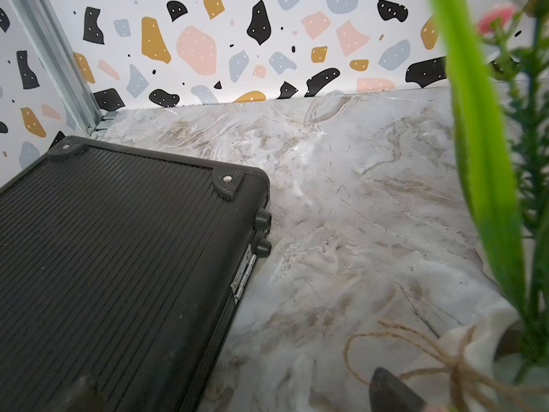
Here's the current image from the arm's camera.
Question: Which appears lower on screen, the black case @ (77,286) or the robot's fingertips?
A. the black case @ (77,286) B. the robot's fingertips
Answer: B

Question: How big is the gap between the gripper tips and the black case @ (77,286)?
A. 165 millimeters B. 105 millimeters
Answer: B

